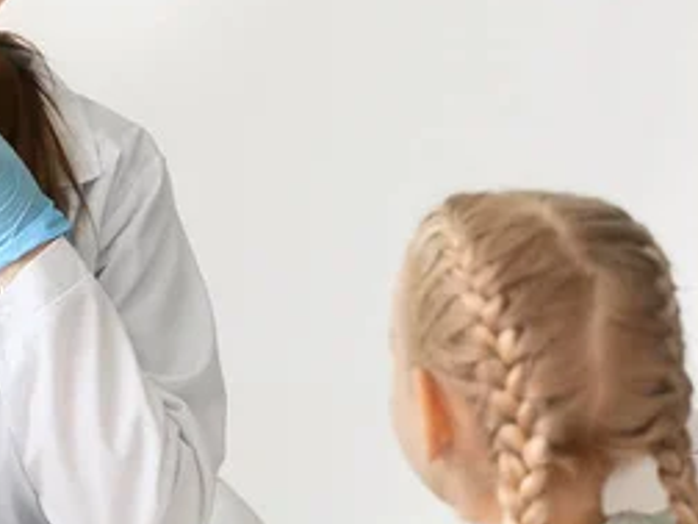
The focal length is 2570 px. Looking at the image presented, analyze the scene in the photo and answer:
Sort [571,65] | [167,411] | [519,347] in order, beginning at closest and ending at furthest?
[519,347] < [167,411] < [571,65]

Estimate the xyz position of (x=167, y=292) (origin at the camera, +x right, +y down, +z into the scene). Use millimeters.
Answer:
(-161, 27, 2272)

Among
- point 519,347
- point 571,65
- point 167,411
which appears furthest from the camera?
point 571,65

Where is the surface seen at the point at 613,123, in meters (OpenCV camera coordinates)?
(0.39, -0.20, 3.82)

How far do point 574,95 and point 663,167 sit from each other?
17 cm

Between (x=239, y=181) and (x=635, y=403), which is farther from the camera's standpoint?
(x=239, y=181)

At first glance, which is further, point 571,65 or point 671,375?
point 571,65

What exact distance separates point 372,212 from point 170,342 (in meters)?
1.73

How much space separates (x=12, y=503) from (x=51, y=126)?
0.34 m

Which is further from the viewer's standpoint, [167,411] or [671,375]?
[167,411]

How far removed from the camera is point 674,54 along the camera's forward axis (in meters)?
3.79

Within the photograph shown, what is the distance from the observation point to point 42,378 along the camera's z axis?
2101 mm

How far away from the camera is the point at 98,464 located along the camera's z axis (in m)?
2.11

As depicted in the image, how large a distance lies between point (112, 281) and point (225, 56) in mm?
1794

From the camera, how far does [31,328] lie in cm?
210

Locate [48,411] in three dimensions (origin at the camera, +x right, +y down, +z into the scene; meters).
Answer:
(-0.25, 0.12, 2.11)

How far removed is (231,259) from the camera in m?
4.07

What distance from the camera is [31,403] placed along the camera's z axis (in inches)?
83.2

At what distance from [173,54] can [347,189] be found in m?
0.35

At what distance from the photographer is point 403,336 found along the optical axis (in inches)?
57.6

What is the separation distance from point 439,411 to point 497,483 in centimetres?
5

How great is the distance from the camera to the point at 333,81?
13.0 feet

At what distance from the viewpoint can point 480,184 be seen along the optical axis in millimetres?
3953
